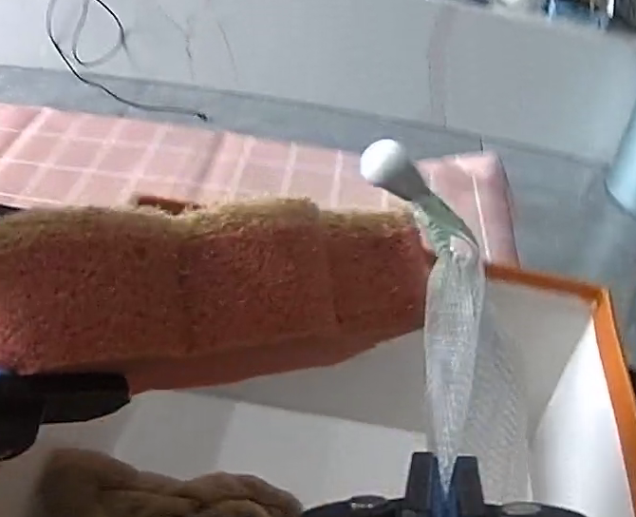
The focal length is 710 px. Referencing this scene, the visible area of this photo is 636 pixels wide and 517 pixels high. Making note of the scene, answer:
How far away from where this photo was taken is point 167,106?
61.36 inches

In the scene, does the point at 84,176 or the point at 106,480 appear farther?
the point at 84,176

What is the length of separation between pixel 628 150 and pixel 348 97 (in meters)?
0.641

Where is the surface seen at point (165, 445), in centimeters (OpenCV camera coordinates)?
(-7.8, 9.1, 34.1)

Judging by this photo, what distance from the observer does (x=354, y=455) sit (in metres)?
0.353

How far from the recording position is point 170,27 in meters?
1.534

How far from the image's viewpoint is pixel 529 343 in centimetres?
31.8

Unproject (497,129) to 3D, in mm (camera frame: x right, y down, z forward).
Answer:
(410, -302, 1595)

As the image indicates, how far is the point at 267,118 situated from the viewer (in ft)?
5.168

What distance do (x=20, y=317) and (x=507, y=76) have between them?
1510 millimetres

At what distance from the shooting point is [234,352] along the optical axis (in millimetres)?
170

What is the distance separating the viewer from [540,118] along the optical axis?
5.131ft

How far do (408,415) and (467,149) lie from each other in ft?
4.251

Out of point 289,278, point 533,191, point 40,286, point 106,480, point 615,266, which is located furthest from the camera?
point 533,191

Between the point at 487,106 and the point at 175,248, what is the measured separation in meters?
1.501

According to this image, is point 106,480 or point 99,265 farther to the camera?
point 106,480

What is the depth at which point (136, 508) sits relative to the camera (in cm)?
24.6

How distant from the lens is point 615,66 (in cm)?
145.7

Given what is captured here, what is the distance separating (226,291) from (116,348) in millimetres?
30

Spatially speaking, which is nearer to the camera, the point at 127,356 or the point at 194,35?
the point at 127,356

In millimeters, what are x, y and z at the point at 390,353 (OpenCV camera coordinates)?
(34, 45, 337)

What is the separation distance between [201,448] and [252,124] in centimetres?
125.6

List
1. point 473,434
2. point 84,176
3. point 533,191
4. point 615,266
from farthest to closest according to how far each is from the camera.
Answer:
point 533,191
point 615,266
point 84,176
point 473,434
